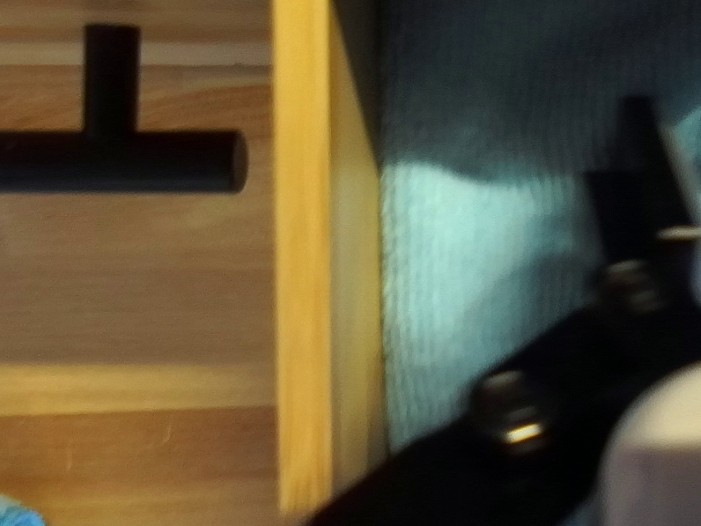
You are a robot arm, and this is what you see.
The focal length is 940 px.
Is the gap between the camera and the drawer at (304, 179) smaller than 7 centimetres? (Y/N)
N

The surface at (481, 140) or the surface at (477, 497), which one's closer?
the surface at (477, 497)

Hey, which is nearer the camera, the surface at (126, 174) or the blue towel at (502, 273)?
the blue towel at (502, 273)

Let me know the depth of the surface at (565, 189). Report lengths in cm.
14.8 centimetres

What is the distance between the camera and the surface at (656, 303)? Report lengths in cm.
10.1 centimetres

If I'm looking through this camera, how far away is the surface at (369, 7)? Report lengths in cm.
13.7 centimetres

